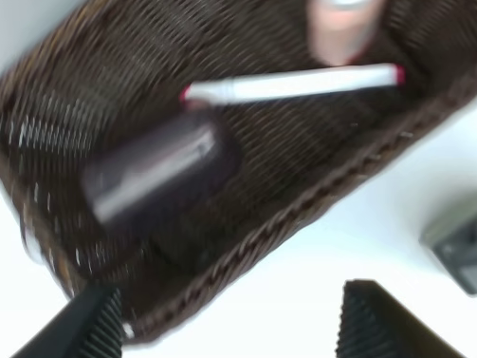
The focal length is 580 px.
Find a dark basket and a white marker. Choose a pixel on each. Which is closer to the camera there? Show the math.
Dark basket: pixel (302, 204), depth ≈ 32.3 cm
White marker: pixel (295, 84), depth ≈ 39.7 cm
Depths: 32.3 < 39.7
Closer to the camera: dark basket
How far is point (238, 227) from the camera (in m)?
0.41
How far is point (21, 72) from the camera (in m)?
0.38
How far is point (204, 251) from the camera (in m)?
0.43
